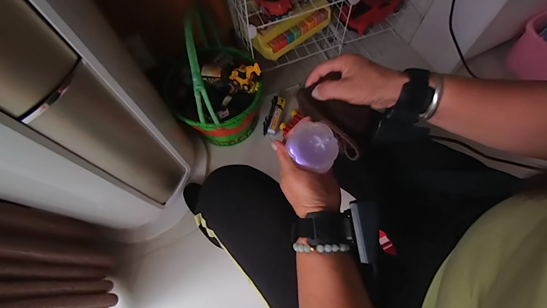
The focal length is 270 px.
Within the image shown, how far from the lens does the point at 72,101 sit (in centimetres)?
44.6

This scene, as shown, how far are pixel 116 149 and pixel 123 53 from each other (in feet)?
0.64

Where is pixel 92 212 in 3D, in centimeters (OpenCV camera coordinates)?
(-40.7, 13.0, 60.3)

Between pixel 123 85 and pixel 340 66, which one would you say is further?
pixel 123 85

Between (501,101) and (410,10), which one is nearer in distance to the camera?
(501,101)

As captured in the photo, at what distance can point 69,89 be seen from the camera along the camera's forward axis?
43.8 centimetres

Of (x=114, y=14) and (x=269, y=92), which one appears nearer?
(x=114, y=14)

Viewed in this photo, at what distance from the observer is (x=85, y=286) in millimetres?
627

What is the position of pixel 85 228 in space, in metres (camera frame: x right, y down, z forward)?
(-0.493, 0.195, 0.704)

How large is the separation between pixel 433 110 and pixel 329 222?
187 millimetres

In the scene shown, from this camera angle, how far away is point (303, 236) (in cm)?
30.6

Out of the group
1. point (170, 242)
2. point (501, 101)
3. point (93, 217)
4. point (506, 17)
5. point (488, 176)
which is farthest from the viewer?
point (506, 17)

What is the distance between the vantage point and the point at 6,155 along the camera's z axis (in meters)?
0.40

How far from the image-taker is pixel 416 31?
0.97m

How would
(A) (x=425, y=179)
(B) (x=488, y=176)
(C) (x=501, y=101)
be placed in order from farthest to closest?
(A) (x=425, y=179) → (B) (x=488, y=176) → (C) (x=501, y=101)

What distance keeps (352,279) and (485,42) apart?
1.20 meters

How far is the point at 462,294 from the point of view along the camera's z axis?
233mm

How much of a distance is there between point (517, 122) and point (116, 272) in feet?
2.98

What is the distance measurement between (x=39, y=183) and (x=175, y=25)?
0.48 m

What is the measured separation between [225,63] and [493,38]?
1.02 metres

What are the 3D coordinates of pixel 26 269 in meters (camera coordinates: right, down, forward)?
(-0.470, 0.220, 0.512)

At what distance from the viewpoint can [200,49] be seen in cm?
75.5

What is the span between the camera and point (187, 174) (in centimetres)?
81.1
